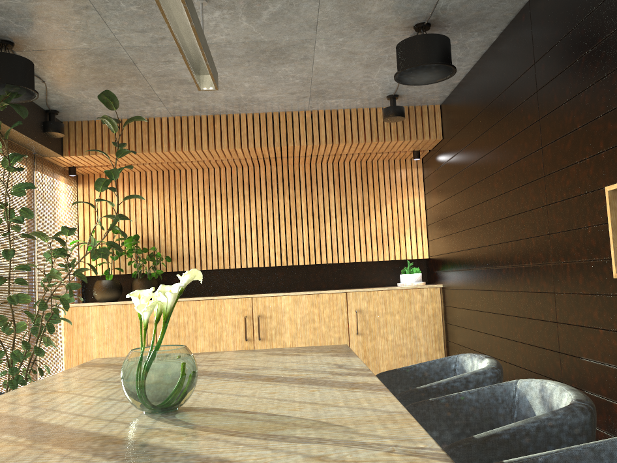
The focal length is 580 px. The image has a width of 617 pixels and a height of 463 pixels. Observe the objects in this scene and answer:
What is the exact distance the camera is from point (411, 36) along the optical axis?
5.09m

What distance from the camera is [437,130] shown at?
715cm

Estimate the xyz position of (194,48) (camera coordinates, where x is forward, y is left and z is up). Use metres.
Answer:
(3.62, 0.72, 1.14)

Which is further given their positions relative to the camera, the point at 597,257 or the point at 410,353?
the point at 410,353

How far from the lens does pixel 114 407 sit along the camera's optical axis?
2.33 metres

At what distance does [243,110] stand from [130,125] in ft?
4.57

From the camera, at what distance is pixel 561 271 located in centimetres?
419

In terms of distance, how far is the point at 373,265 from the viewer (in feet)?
27.3

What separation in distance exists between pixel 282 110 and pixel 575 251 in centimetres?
409

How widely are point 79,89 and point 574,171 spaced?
187 inches

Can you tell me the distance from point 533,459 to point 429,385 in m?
1.20

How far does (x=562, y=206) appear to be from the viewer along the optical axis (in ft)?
13.6

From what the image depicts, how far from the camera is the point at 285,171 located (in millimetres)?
8191

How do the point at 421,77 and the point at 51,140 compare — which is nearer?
the point at 421,77

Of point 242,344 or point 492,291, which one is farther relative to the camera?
point 242,344

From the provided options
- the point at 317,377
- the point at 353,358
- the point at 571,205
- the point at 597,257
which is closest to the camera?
the point at 317,377

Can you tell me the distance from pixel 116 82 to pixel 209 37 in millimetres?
1440

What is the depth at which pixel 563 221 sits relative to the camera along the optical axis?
13.5 feet

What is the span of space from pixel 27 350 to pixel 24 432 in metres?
4.13

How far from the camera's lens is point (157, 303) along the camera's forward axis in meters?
2.30

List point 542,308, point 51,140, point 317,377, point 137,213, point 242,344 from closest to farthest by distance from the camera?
point 317,377
point 542,308
point 51,140
point 242,344
point 137,213

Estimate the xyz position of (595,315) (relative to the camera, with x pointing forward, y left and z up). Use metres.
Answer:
(3.75, -1.86, -0.55)

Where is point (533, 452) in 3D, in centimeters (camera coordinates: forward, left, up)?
(194, -76, -74)
